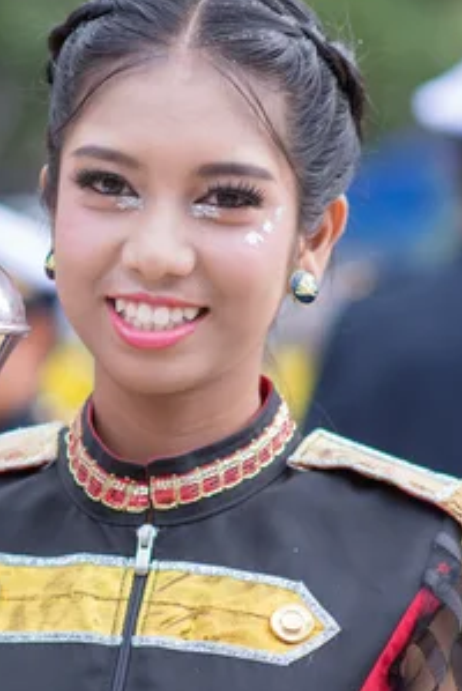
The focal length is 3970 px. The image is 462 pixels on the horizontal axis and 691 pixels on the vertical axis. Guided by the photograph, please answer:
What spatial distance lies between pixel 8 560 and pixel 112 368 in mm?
228

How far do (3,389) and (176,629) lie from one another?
438cm

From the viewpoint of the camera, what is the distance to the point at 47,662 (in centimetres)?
347

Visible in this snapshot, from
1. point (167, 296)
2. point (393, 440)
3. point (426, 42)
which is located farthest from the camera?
point (426, 42)

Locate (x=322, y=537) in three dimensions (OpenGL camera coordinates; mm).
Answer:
(81, -170, -3530)

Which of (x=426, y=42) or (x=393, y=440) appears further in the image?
(x=426, y=42)

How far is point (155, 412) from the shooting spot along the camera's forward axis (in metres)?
3.60

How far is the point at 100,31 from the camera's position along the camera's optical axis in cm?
359

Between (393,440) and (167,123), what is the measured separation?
3.25 m

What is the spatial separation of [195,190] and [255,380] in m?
0.30

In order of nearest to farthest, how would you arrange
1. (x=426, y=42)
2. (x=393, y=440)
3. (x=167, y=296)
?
(x=167, y=296), (x=393, y=440), (x=426, y=42)

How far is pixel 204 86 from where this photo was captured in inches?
136

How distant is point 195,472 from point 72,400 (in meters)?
13.9

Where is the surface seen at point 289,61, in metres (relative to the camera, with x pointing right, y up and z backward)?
(0.05, 0.25, -3.55)

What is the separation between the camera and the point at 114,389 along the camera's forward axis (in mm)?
3631

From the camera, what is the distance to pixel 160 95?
11.3 ft

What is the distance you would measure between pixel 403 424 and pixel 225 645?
321 cm

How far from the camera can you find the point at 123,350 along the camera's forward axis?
345 cm

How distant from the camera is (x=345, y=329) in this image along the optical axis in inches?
267

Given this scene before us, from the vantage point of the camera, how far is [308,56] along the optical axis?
360cm

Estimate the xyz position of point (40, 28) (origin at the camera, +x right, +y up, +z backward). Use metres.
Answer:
(-0.21, 0.35, -4.38)

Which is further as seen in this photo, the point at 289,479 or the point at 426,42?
the point at 426,42

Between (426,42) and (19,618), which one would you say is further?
(426,42)
